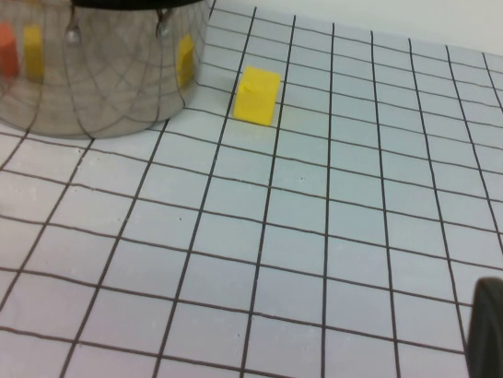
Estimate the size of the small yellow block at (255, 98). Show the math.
Physical size ≈ 5.6 cm
Edges: (250, 122), (262, 69)
Apparent size = sqrt((262 - 250)^2 + (122 - 69)^2) = 54 px
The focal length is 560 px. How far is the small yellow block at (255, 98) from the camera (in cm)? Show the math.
Depth = focal length * physical size / apparent size = 560 * 5.6 / 54 = 58.1 cm
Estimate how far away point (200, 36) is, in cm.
52.5
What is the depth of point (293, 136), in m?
0.58
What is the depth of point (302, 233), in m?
0.48
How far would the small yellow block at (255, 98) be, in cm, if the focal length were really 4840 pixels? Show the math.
Depth = focal length * physical size / apparent size = 4840 * 5.6 / 54 = 501.9 cm
